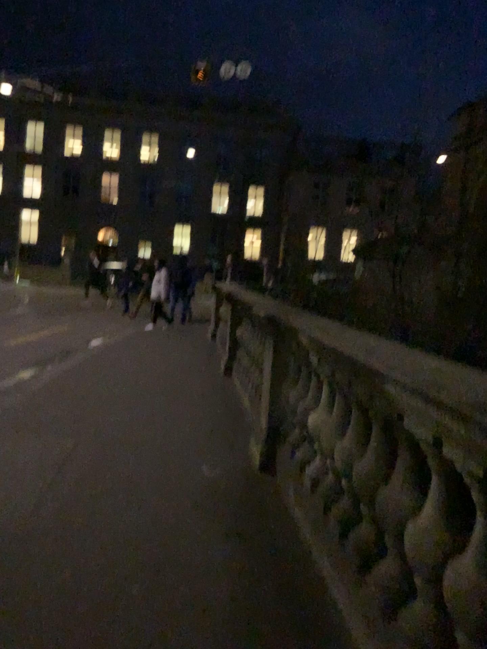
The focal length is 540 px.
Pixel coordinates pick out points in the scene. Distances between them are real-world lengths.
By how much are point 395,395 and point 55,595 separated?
168 cm

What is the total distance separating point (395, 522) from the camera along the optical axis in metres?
1.85

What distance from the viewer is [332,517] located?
2477 mm

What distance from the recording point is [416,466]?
5.74 ft

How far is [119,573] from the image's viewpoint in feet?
7.95

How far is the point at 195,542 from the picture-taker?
2732 millimetres

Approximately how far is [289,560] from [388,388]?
1.45 metres

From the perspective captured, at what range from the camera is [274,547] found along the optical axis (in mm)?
2713

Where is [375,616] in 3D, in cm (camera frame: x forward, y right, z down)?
(184, 45, 101)

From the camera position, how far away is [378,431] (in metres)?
2.09

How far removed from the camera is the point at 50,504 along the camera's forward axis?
3125 millimetres

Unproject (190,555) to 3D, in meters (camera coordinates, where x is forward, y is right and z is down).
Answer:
(2.60, -0.25, 1.14)

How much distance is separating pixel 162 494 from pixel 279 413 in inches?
35.5

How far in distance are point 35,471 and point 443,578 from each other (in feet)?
9.70

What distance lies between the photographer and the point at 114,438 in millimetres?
4340

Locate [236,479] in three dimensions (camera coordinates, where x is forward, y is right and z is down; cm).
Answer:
(363, -4, 108)
